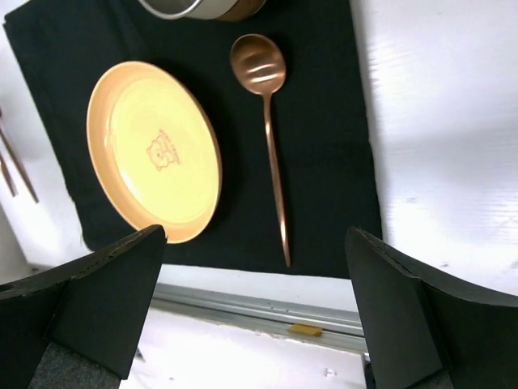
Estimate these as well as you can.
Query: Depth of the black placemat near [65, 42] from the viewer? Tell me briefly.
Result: Around 383 millimeters.
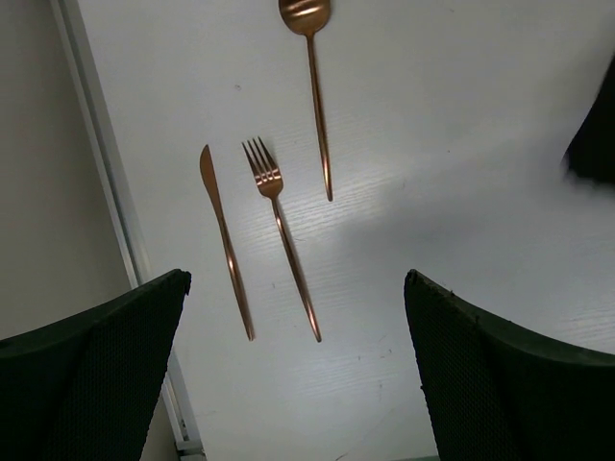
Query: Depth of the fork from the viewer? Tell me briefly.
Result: Around 382 millimeters.
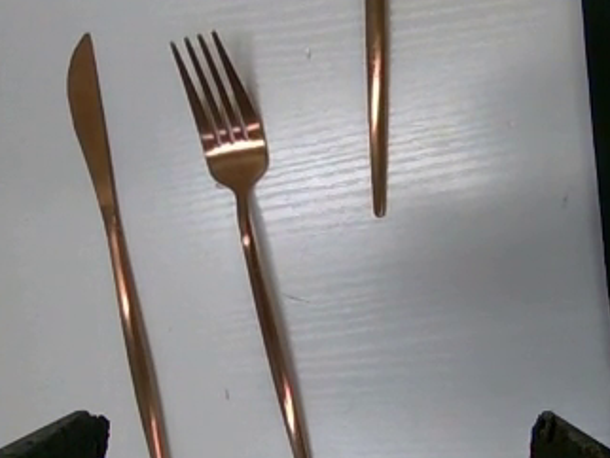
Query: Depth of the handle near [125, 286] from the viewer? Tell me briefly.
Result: Around 331 millimeters.
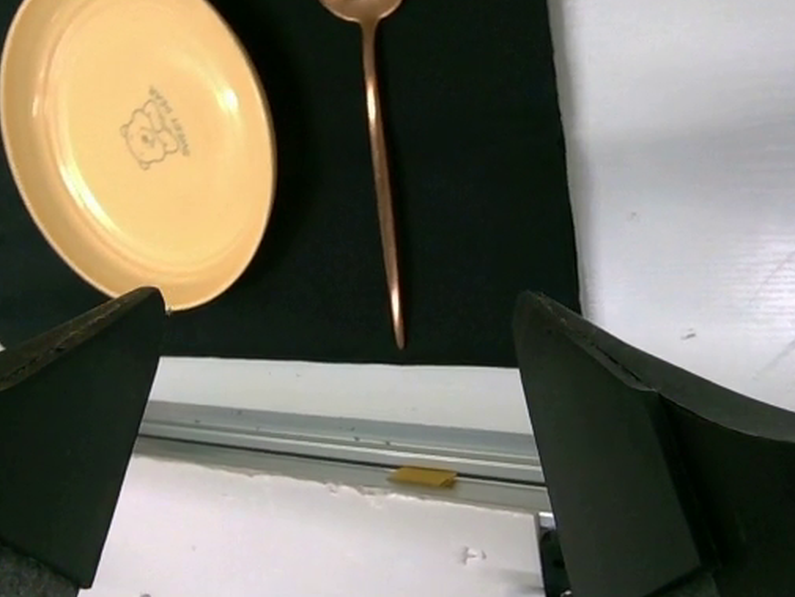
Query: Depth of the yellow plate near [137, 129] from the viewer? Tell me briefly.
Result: Around 366 millimeters.
